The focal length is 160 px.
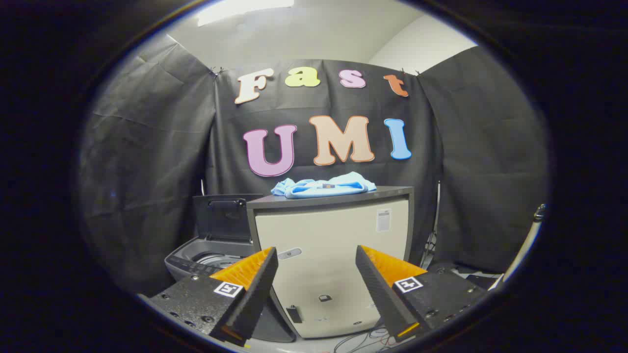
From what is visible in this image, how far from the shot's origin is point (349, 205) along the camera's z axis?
263 mm

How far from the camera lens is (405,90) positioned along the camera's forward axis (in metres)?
0.846

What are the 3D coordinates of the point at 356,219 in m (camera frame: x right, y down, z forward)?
(0.063, 0.072, 0.264)

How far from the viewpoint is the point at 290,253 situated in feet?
0.810

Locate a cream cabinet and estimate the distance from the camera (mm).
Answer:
(333,255), 257 mm

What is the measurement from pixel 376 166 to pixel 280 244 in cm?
71.7

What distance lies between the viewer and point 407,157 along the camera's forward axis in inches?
32.92

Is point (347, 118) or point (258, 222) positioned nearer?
point (258, 222)

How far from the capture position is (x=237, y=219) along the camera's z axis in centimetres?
56.8

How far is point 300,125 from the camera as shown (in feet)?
2.548

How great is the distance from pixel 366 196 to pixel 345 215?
0.051 m

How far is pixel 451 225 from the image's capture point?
0.760 meters

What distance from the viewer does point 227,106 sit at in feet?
2.429

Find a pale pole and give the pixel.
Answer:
(525, 245)

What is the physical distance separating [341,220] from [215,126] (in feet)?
2.959

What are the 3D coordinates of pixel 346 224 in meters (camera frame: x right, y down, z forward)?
(0.045, 0.080, 0.261)

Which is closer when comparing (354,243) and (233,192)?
(354,243)

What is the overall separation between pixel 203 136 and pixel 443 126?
1.475 meters

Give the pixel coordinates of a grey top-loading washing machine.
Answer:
(208, 257)
